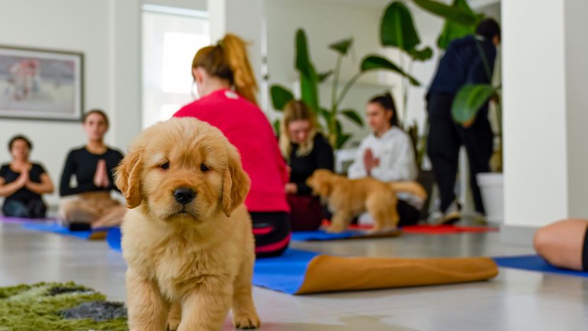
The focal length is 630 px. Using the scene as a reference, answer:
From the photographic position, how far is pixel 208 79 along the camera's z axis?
119 inches

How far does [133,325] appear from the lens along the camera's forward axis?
150 cm

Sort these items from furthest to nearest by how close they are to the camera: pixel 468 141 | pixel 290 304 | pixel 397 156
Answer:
pixel 468 141 > pixel 397 156 > pixel 290 304

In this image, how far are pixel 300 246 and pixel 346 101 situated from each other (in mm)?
8378

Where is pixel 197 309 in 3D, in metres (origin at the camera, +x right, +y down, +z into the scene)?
(-0.22, 0.33, 1.45)

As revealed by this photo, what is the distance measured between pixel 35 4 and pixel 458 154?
7588mm

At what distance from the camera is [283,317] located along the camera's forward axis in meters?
2.02

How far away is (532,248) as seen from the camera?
165 inches

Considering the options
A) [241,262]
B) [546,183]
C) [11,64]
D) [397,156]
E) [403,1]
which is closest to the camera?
[241,262]

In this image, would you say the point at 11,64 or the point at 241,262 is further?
the point at 11,64

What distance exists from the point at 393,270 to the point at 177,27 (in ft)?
32.9

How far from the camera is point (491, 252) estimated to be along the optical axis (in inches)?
156

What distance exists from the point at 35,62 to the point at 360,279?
956 cm

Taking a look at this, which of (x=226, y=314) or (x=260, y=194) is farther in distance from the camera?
(x=260, y=194)

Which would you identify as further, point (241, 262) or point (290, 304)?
point (290, 304)

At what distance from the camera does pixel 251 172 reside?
3099 millimetres

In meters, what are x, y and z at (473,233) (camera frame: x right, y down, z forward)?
(1.60, 0.60, 5.59)

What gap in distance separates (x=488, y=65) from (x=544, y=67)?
2613 millimetres

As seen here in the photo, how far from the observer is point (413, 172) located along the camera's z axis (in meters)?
5.98

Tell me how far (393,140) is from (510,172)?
5.49 feet

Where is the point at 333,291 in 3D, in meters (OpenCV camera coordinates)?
(0.16, 0.50, 2.51)

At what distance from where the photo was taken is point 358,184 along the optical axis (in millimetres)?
5444

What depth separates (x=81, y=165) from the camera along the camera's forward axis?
5947 millimetres
